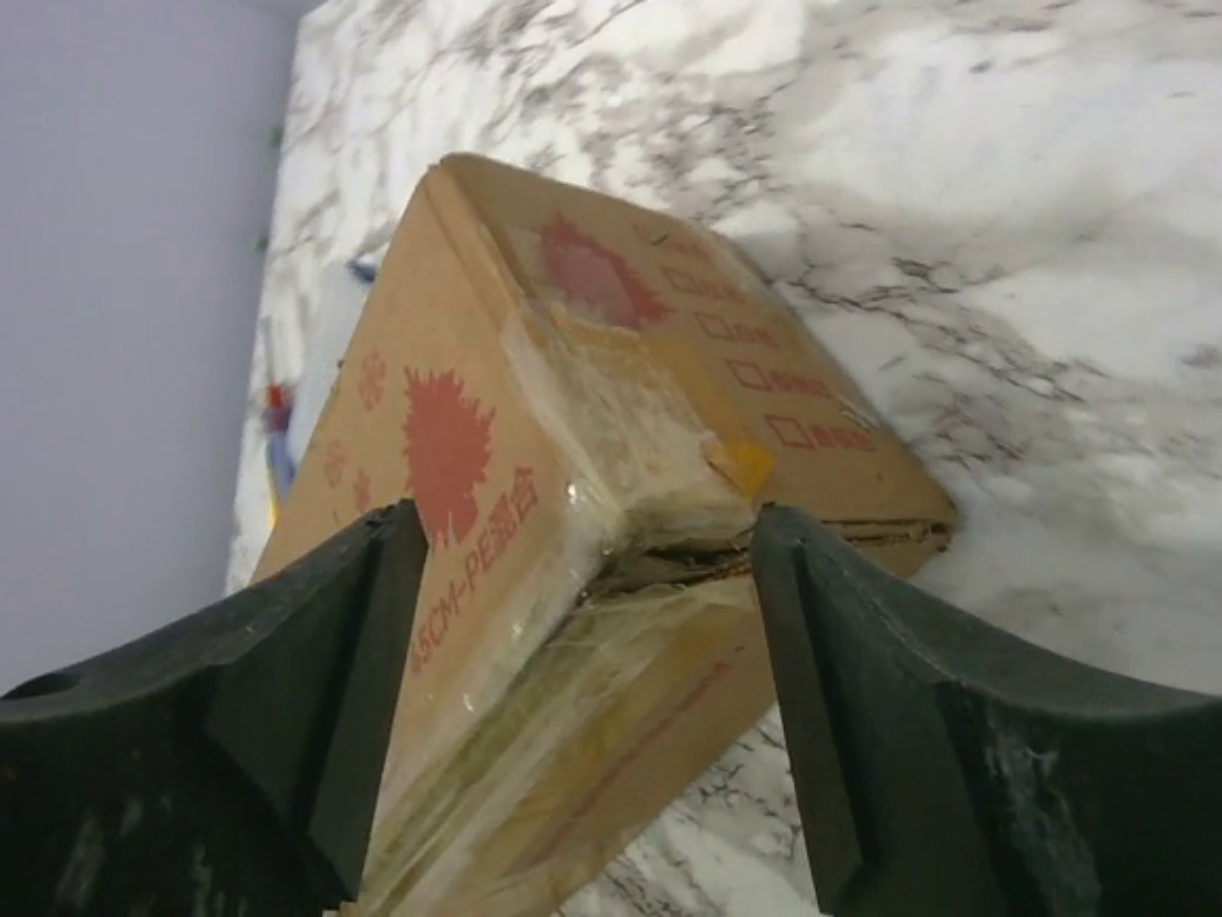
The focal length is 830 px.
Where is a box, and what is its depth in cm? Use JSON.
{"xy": [572, 374], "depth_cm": 17.2}
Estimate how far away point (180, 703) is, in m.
0.070
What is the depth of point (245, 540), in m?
0.757
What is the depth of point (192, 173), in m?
0.772
